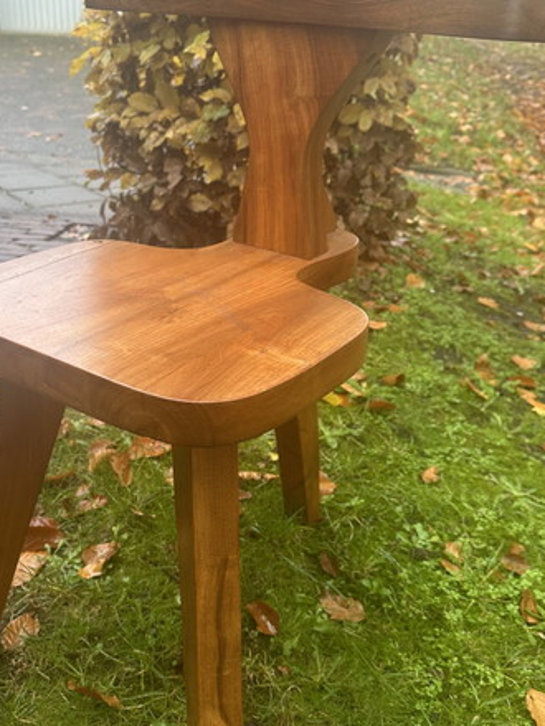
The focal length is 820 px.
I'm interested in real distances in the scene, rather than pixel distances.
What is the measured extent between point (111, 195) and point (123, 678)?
2234 millimetres

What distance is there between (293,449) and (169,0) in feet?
3.00

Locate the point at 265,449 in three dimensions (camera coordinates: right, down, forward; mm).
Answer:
(-21, 234, 2225)

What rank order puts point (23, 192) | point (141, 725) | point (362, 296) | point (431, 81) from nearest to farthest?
point (141, 725)
point (362, 296)
point (23, 192)
point (431, 81)

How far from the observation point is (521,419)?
2518 mm

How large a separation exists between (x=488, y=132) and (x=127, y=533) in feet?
19.8

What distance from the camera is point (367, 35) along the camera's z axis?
4.22 feet

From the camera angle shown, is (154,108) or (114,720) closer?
(114,720)

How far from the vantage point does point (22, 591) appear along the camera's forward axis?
5.38 ft

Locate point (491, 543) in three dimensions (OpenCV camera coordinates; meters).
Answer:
(0.50, 0.42, 1.93)

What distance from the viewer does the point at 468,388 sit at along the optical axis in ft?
8.68

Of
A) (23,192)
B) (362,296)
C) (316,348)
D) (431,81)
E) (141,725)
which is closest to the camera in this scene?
(316,348)

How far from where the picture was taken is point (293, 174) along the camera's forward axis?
4.74 feet

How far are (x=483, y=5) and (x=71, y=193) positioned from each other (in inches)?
134

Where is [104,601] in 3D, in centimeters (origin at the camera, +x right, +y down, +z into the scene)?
(-34, 48, 163)

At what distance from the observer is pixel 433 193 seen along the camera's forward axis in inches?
192

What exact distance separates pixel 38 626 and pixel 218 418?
0.89 metres

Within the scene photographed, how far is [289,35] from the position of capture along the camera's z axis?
1347 millimetres

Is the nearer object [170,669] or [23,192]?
[170,669]

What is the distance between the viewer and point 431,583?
1777 millimetres

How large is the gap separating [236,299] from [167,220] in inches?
77.2

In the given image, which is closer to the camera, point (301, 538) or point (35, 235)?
point (301, 538)

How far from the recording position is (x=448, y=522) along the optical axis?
6.51 ft
